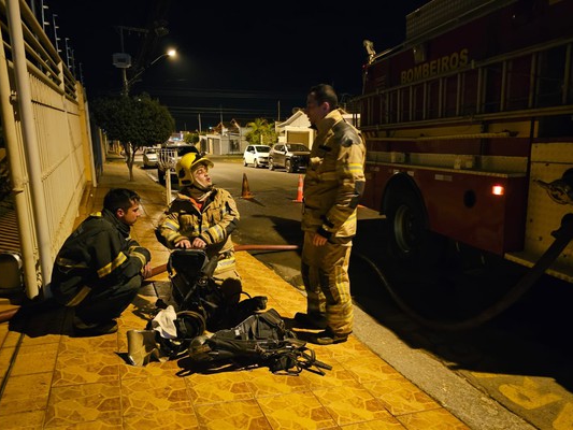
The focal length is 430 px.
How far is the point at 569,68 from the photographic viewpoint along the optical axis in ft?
11.2

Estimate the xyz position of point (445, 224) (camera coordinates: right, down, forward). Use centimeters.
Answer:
(188, 11, 510)

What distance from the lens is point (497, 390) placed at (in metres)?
3.03

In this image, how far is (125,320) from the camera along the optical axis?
369 cm

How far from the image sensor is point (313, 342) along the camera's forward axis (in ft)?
11.5

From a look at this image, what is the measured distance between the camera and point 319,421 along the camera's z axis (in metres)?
2.46

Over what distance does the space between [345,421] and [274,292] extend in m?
2.28

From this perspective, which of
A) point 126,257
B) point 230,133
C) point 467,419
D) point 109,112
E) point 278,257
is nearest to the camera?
point 467,419

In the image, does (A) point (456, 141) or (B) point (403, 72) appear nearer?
(A) point (456, 141)

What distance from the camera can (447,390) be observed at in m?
2.95

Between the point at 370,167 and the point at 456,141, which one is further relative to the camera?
the point at 370,167

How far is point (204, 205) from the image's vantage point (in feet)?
11.7

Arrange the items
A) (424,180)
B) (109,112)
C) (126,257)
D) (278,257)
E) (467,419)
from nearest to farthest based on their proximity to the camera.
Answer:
(467,419)
(126,257)
(424,180)
(278,257)
(109,112)

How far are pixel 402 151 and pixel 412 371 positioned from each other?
3.83m

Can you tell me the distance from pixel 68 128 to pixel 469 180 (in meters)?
6.60

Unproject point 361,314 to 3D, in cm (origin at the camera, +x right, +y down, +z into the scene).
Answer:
(76, 100, 433)

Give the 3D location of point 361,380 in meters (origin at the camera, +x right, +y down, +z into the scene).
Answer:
(0.52, 1.15, 2.98)

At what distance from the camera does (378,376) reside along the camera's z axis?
305 cm

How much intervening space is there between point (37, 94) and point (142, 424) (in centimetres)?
334

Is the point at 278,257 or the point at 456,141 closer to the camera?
the point at 456,141

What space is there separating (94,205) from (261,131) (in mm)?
42804

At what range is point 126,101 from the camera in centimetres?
1579

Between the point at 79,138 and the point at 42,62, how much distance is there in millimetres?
6750
